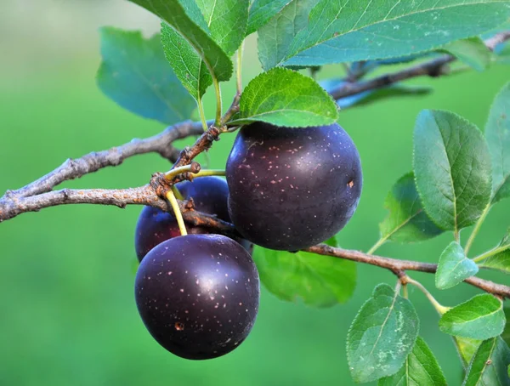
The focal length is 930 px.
closest between the green leaf seen at (x=450, y=169) and the plum cluster: plum cluster
gripper opening for the dark purple plum seen at (x=292, y=184) (cm): 3.5
the green leaf seen at (x=450, y=169) longest dimension (cm): 3.5
width across the plum stem seen at (x=177, y=212) (cm): 0.2
width of the green leaf seen at (x=450, y=169) (cm): 2.2
